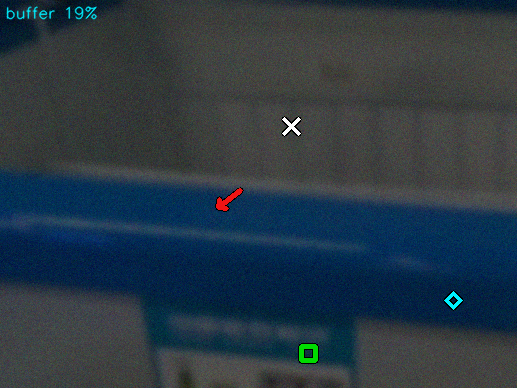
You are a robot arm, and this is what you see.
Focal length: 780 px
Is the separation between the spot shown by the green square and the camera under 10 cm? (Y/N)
N.
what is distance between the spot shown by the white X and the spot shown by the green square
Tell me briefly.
Around 59.4 cm, point to point.
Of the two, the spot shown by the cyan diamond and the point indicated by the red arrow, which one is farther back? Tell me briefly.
The point indicated by the red arrow is farther.
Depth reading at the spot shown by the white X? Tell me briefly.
Around 82.6 cm.
